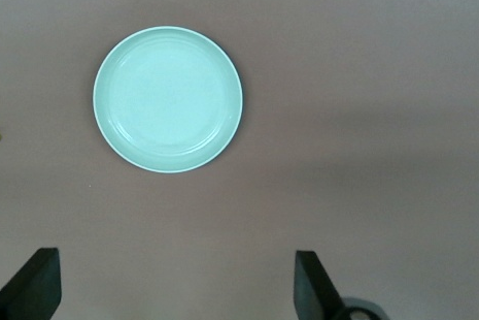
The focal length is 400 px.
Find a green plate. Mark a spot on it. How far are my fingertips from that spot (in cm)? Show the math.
Where the fingertips would meet: pixel (181, 259), depth ~ 16.4 cm
Green plate: pixel (168, 99), depth ~ 55.0 cm
Forward = object depth - fingertip depth = 55.0 - 16.4 = 38.6 cm
Right of the fingertips ~ -4.3 cm
Down from the fingertips ~ -8.0 cm
Straight-line distance = sqrt(forward**2 + right**2 + down**2) = sqrt(38.6**2 + (-4.3)**2 + (-8.0)**2) = 39.7 cm
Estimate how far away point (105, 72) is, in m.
0.526
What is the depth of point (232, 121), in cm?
54.6
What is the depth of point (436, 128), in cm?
57.4
